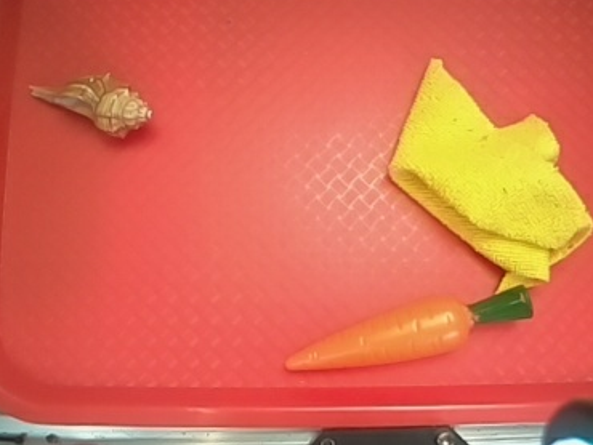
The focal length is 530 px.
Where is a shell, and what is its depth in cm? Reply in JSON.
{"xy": [100, 108], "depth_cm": 26.7}
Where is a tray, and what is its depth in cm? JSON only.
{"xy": [340, 394], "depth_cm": 27.8}
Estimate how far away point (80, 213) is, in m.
0.290
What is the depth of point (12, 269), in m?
0.287
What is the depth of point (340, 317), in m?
0.286
